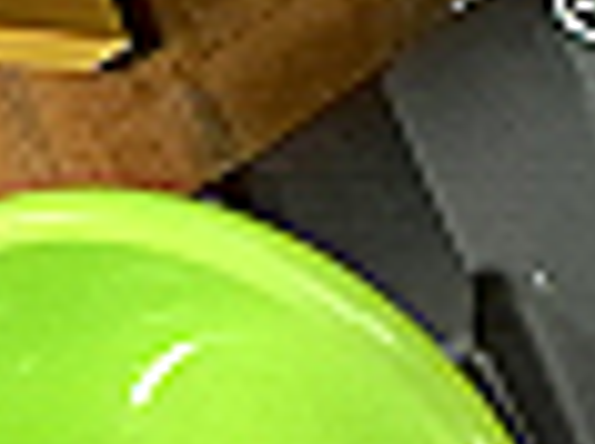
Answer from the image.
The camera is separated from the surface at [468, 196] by 64.9 centimeters.
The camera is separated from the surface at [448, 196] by 65.9 centimeters.
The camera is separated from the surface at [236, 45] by 110.4 centimeters.
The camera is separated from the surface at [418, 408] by 14.6 centimeters.
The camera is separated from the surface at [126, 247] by 14.1 centimeters.
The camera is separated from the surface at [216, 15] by 111.9 centimeters.
